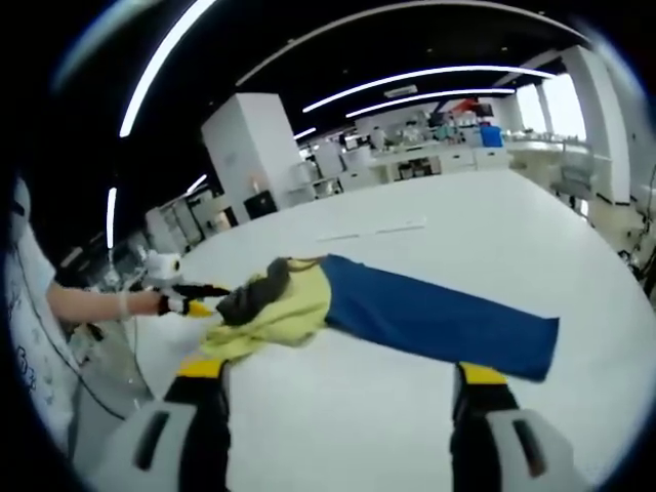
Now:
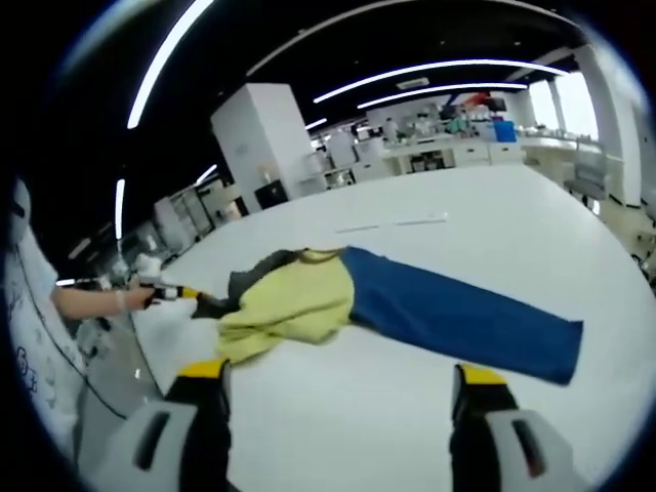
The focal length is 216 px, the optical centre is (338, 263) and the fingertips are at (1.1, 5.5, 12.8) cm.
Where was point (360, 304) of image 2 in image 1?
[336, 309]
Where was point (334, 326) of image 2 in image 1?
[311, 329]
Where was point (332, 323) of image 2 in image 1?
[309, 326]
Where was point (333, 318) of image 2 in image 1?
[310, 322]
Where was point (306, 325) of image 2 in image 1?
[285, 329]
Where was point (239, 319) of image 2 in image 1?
[225, 324]
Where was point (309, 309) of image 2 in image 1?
[288, 313]
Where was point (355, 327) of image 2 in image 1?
[330, 330]
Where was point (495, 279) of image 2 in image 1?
[472, 281]
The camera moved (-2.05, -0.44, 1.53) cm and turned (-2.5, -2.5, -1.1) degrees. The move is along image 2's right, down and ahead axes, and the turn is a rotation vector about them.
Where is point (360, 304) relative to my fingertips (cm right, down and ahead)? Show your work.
In image 1: (336, 309)
Lens distortion: small
Without the rotation = (336, 309) rotated by (2.5, 2.5, 1.1) degrees = (345, 299)
Disparity in x = 345 - 360 = -15 px
Pixels from centre = 345 - 338 = 7 px
Depth = (focal length × move right - pixels from centre × move ahead) / disparity = (216 × (-2.05) - 7 × 1.53) / (-15) = (-442.8 - 10.71) / (-15) = -453.51 / (-15) = 30.2 cm
Right of the camera ≈ 3.2 cm
Down from the camera ≈ 6.0 cm
Offset = (right, down, depth) - fingertips = (3.2, 6.0, 30.2) - (1.1, 5.5, 12.8) = (2.1, 0.5, 17.4) cm
Between the fingers? no
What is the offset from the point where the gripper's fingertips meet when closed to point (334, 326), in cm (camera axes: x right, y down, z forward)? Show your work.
In image 1: (311, 329)
Lens distortion: too large to triangulate
Estimated depth ≈ 28.7 cm
Right of the camera ≈ -0.5 cm
Down from the camera ≈ 8.7 cm
Offset = (right, down, depth) - fingertips = (-0.5, 8.7, 28.7) - (1.1, 5.5, 12.8) = (-1.6, 3.2, 15.9) cm
Between the fingers? no
